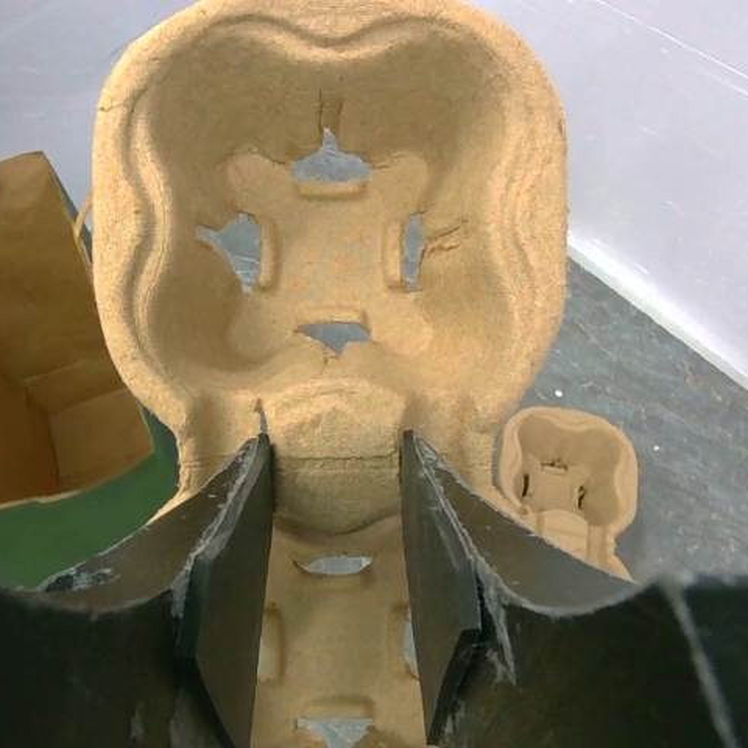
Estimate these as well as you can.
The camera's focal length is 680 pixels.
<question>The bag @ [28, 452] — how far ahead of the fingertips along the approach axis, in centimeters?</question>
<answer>18.3 centimeters.</answer>
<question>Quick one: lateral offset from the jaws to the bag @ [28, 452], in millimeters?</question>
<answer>227 millimeters left.</answer>
